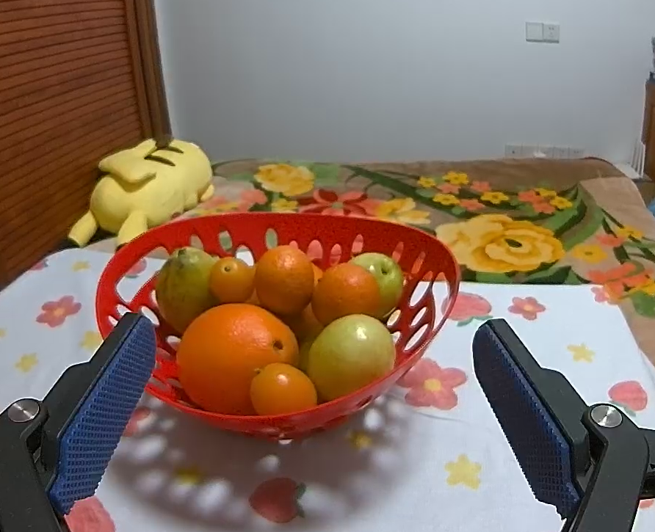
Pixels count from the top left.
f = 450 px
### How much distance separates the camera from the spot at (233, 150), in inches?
The camera is 91.8 in from the spot at (233, 150).

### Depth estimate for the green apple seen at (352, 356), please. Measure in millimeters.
Estimated at 239 mm.

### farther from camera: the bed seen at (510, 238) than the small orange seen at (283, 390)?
yes

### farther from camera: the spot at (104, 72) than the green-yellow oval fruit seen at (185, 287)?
yes

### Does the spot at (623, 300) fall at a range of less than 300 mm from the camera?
no

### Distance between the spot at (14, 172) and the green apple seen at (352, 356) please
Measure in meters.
Roughly 0.920 m.

